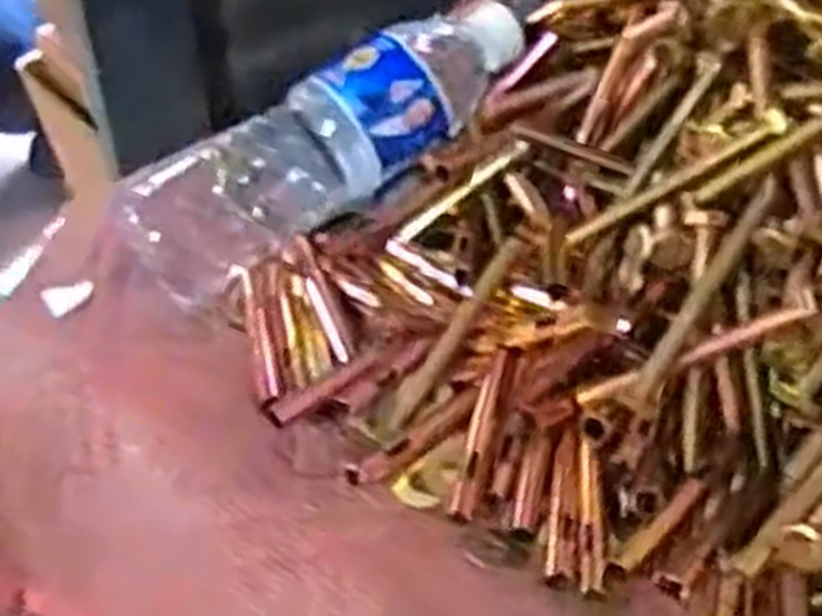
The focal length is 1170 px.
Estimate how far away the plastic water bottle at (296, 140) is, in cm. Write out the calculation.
Edges: (139, 263), (524, 34)
Physical size ≈ 22.8 cm
Apparent size = √((524 − 139)² + (263 − 34)²) = 448 px
Depth = focal length × physical size / apparent size = 1170 × 22.8 / 448 = 59.5 cm
